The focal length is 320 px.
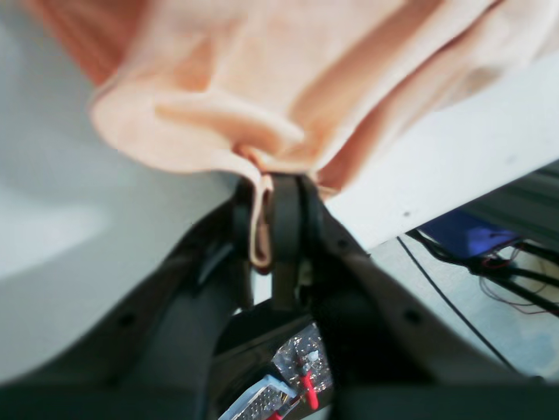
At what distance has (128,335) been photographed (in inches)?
2.24

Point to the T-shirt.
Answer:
(254, 88)

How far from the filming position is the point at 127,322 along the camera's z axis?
6.0cm

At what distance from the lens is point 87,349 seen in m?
0.054

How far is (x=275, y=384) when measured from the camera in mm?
455

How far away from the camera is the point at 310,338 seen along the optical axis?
0.456 m
